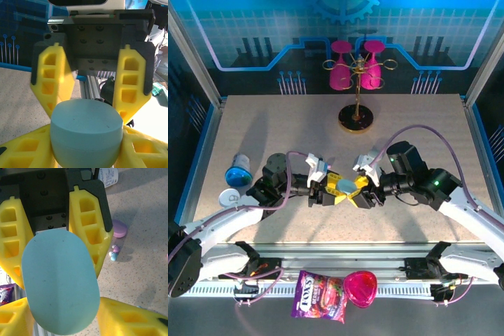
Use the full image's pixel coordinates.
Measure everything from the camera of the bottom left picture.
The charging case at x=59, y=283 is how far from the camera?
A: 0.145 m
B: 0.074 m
B

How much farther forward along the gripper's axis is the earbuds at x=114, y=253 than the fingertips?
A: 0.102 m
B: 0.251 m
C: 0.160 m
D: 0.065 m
B

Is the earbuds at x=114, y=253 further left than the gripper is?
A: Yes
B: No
B

